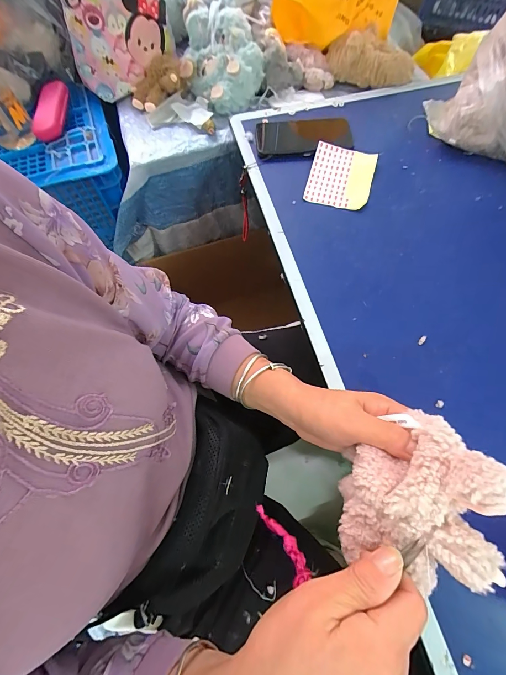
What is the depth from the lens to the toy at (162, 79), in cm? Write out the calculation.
Edge pixels: (178, 57), (145, 112)
Physical size across the line of sight ≈ 12.3 cm
Size in pixels = √((178 - 145)² + (112 - 57)²) = 64 px
Focal length ≈ 310 px
Depth = focal length · physical size / size in pixels = 310 · 12.3 / 64 = 59.6 cm
